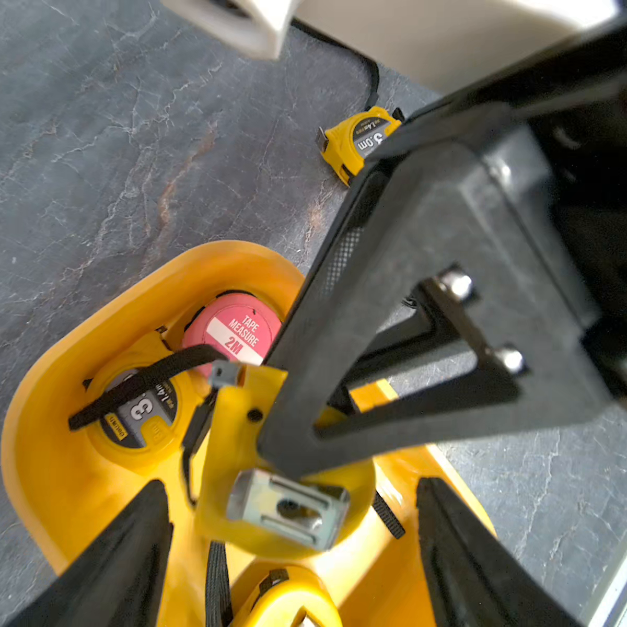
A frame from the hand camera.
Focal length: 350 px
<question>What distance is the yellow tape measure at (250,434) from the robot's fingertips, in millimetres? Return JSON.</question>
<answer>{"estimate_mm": 20}</answer>
